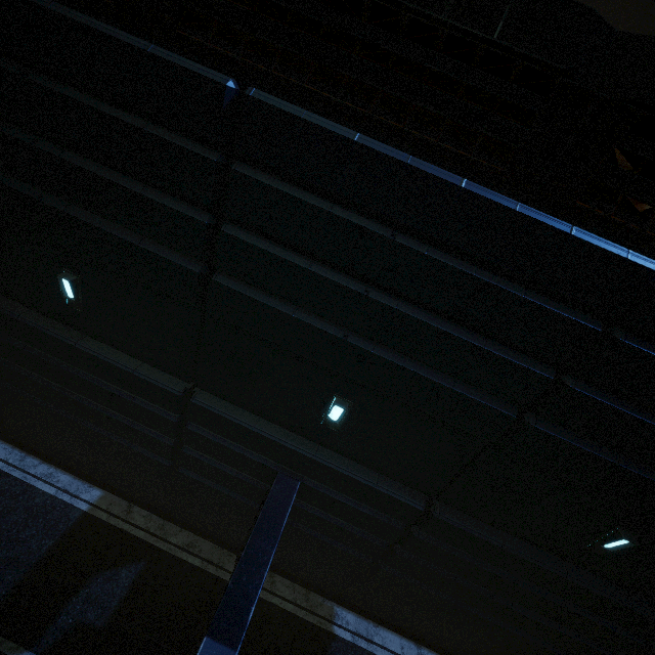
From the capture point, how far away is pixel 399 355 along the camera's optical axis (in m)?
5.68

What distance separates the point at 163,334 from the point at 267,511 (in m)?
4.35

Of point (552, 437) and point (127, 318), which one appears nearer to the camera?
point (552, 437)

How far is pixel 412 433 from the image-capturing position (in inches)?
257

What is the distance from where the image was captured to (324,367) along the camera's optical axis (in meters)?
6.31

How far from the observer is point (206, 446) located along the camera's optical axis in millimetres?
8047

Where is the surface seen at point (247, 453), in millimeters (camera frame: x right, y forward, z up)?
(-1923, 7840, -3026)

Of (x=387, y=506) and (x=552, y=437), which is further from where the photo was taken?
(x=387, y=506)

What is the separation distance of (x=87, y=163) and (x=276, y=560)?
37.2 ft

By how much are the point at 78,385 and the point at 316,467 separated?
6.26m

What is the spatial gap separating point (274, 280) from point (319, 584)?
10122 millimetres

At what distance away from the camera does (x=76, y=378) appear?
8055 millimetres

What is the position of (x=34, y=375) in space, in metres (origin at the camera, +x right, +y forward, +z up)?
(-7.67, 8.56, -1.24)

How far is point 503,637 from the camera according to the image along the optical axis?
873 centimetres

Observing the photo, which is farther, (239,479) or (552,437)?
(239,479)

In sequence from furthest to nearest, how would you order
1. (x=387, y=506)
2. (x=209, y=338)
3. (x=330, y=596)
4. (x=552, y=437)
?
(x=330, y=596) → (x=387, y=506) → (x=209, y=338) → (x=552, y=437)

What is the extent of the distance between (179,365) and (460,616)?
983cm

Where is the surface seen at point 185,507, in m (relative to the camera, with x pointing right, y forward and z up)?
(-4.37, 10.09, -5.54)

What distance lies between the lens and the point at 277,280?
545 cm

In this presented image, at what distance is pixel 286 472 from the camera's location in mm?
7805

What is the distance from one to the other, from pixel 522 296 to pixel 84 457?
1260cm

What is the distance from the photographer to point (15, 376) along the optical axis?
8664mm

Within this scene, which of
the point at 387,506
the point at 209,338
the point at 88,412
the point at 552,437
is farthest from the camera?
the point at 88,412
